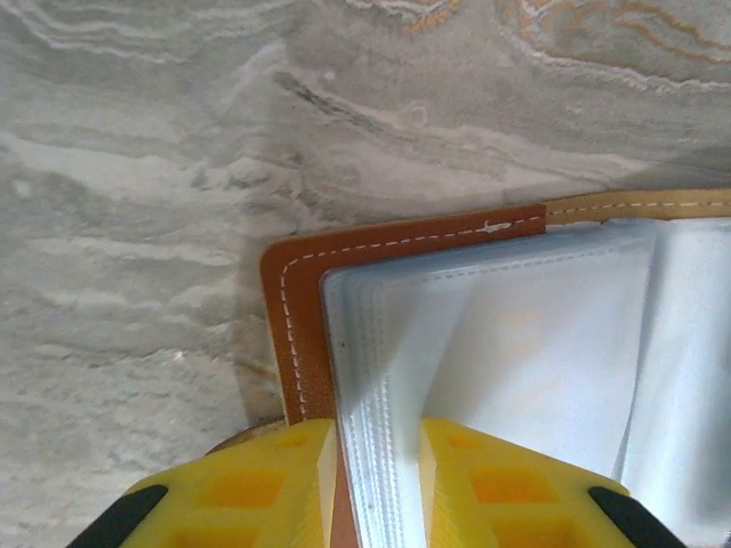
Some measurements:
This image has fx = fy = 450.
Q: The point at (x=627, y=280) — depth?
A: The camera is 9.0 centimetres from the point at (x=627, y=280).
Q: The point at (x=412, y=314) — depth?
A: The camera is 8.2 centimetres from the point at (x=412, y=314).
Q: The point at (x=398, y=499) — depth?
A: The camera is 9.8 centimetres from the point at (x=398, y=499).
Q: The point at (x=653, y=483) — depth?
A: The camera is 11.6 centimetres from the point at (x=653, y=483).
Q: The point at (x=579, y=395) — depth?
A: The camera is 9.7 centimetres from the point at (x=579, y=395).
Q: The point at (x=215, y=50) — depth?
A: The camera is 7.1 centimetres from the point at (x=215, y=50).
